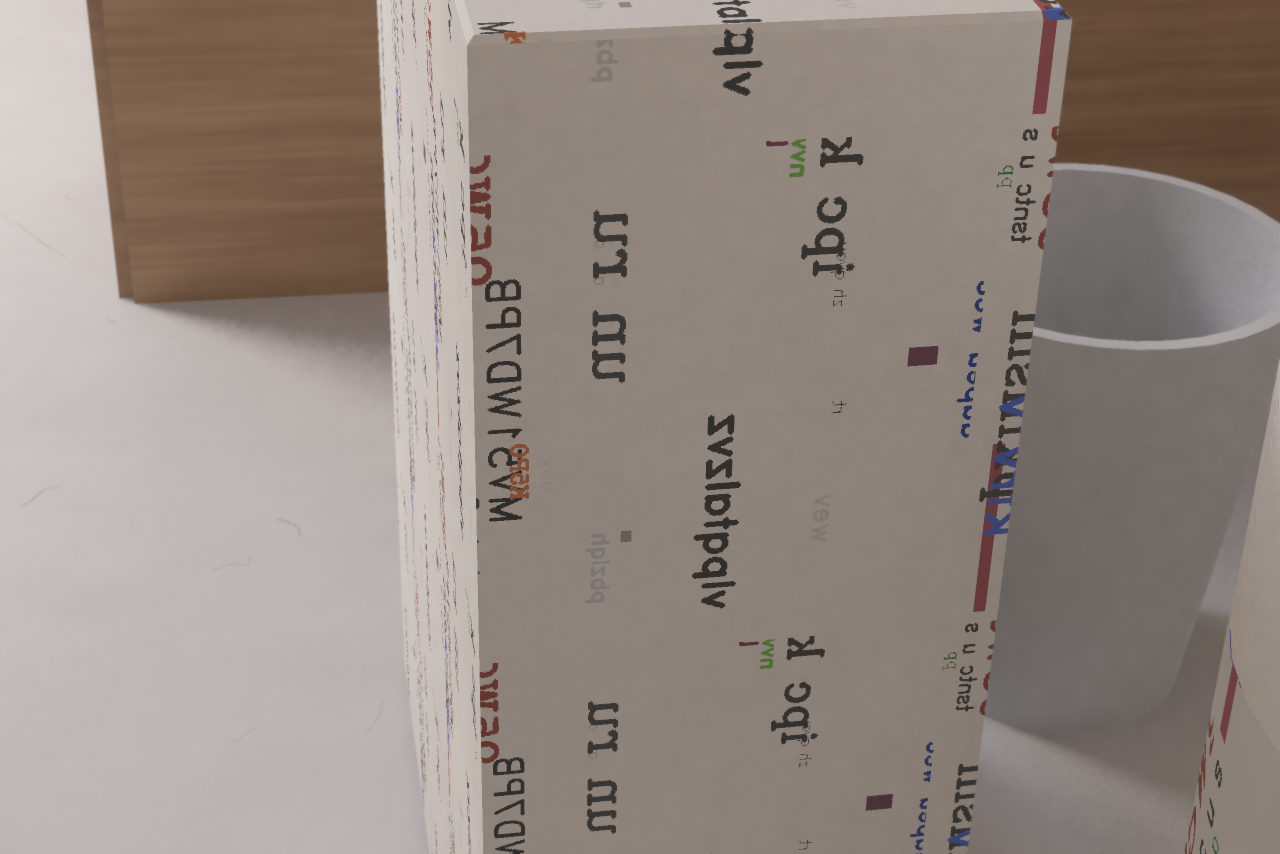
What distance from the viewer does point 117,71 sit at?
556 mm

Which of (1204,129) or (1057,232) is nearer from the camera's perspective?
(1057,232)

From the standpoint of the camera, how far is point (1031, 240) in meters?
0.246

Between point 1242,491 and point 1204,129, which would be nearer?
point 1242,491

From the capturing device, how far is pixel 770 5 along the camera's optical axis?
233mm

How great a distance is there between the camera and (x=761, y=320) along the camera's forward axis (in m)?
0.246

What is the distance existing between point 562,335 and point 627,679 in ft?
0.156

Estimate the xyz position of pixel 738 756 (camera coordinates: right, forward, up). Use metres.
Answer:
(0.012, 0.277, -0.040)

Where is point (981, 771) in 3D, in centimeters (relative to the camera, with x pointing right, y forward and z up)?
(6.6, 43.5, -6.6)

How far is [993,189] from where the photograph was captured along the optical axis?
0.242m

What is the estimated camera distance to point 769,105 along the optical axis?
23.3 cm

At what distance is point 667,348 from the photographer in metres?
0.246

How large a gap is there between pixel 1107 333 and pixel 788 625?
21.4 cm

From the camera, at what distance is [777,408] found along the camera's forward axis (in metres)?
0.252

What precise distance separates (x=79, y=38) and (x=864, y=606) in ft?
1.777

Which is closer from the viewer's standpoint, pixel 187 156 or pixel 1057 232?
pixel 1057 232

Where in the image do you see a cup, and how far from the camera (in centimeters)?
(1130,439), 40.0 centimeters
